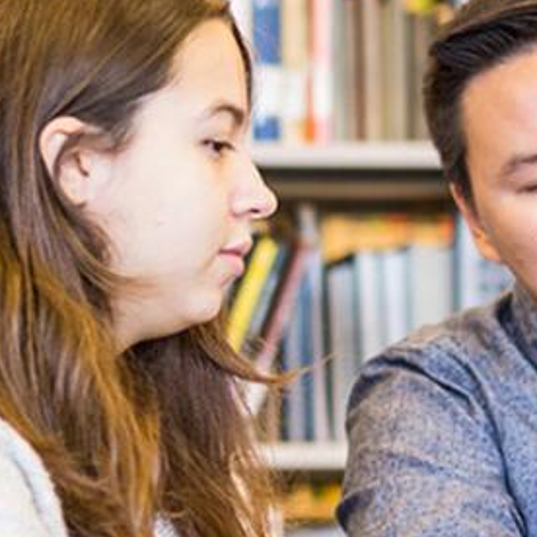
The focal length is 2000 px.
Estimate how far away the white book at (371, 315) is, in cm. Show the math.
Opposite edges: (367, 251), (372, 357)
Real span ≈ 13.0 cm
Span in pixels = √((372 - 367)² + (357 - 251)²) = 106 px
Distance from the camera = focal length · real span / span in pixels = 2000 · 13.0 / 106 = 245.3 cm
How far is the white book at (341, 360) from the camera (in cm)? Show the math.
Opposite edges: (340, 260), (343, 437)
Real span ≈ 21.5 cm
Span in pixels = √((343 - 340)² + (437 - 260)²) = 177 px
Distance from the camera = focal length · real span / span in pixels = 2000 · 21.5 / 177 = 242.9 cm
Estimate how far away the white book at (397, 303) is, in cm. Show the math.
Opposite edges: (393, 249), (396, 342)
Real span ≈ 11.4 cm
Span in pixels = √((396 - 393)² + (342 - 249)²) = 93 px
Distance from the camera = focal length · real span / span in pixels = 2000 · 11.4 / 93 = 245.2 cm
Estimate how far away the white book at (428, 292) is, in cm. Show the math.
Opposite edges: (431, 244), (431, 325)
Real span ≈ 9.9 cm
Span in pixels = 325 - 244 = 81 px
Distance from the camera = focal length · real span / span in pixels = 2000 · 9.9 / 81 = 244.4 cm
